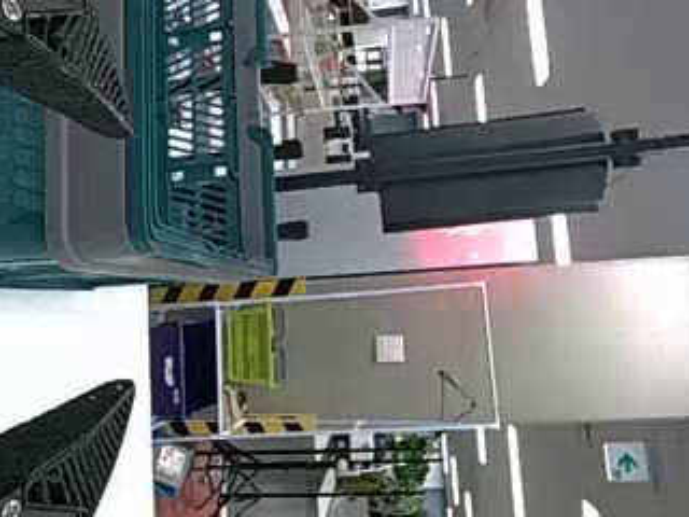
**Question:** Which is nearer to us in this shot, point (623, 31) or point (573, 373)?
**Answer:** point (573, 373)

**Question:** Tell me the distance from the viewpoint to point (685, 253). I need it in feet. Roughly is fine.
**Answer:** approx. 8 ft

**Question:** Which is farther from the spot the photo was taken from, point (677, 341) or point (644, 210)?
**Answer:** point (644, 210)

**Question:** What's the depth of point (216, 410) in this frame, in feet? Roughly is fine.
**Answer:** approx. 7 ft

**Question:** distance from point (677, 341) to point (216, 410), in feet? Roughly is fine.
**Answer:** approx. 7 ft

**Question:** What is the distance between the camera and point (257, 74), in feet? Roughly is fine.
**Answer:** approx. 2 ft

